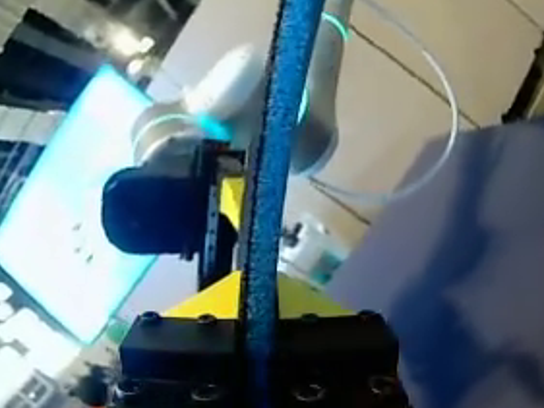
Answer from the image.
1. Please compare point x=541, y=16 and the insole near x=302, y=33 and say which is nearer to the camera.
The insole near x=302, y=33
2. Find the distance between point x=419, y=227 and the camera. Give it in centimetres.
75.3 centimetres
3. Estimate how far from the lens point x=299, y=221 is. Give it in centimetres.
224.1 centimetres
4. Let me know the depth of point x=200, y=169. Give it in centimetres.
29.6 centimetres
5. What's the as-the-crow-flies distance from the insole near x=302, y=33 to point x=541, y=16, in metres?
2.789 metres
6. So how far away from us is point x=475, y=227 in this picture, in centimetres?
56.2 centimetres
